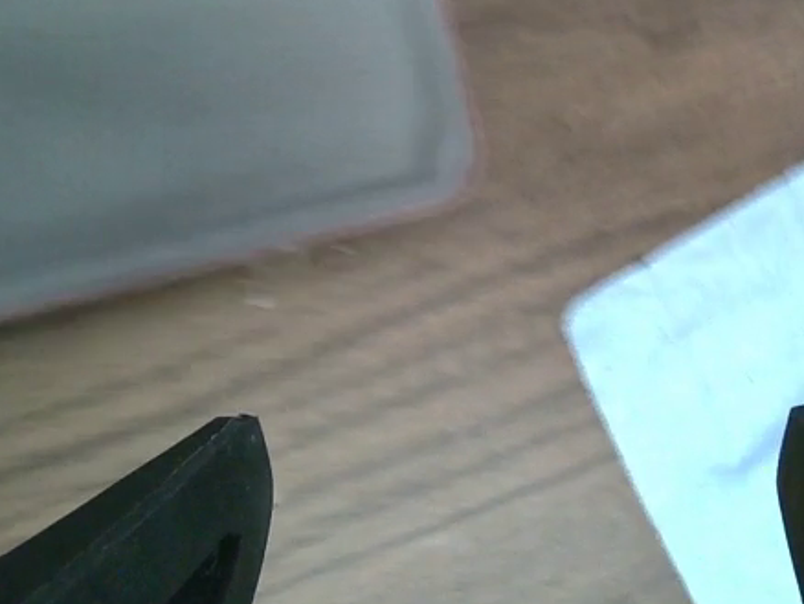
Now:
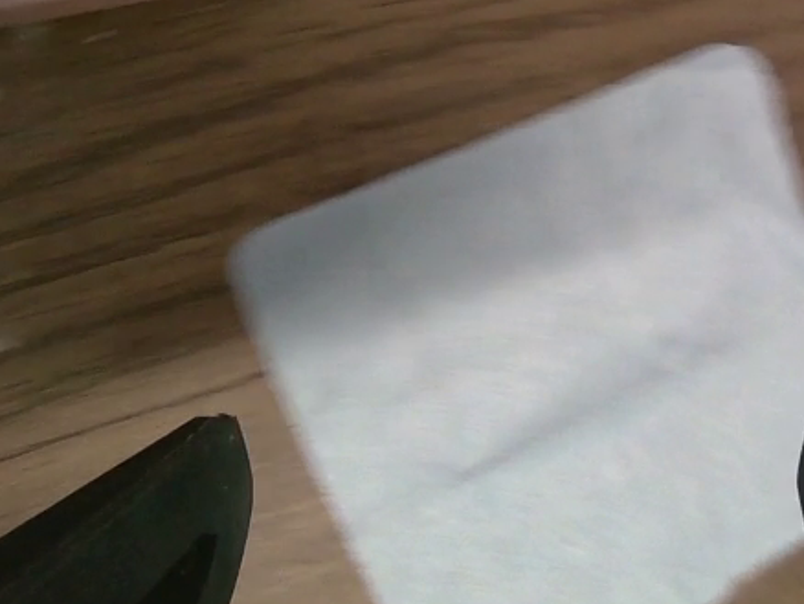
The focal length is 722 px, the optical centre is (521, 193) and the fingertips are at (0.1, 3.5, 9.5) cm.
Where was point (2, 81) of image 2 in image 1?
[273, 293]
